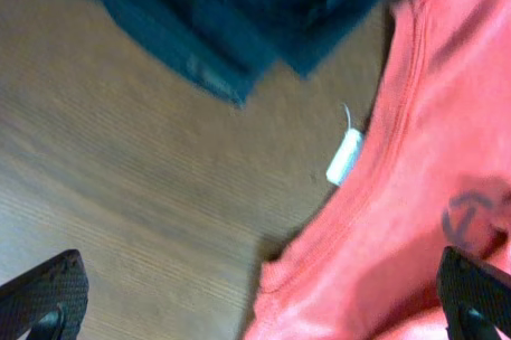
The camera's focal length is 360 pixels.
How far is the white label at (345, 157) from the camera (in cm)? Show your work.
True size ≈ 3.4 cm
Edges: (333, 182), (358, 132)
Size in pixels = √((358 - 333)² + (182 - 132)²) = 56 px
Depth = focal length · true size / size in pixels = 360 · 3.4 / 56 = 21.9 cm
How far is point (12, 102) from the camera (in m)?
0.194
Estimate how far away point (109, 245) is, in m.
0.205
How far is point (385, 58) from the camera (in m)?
0.217
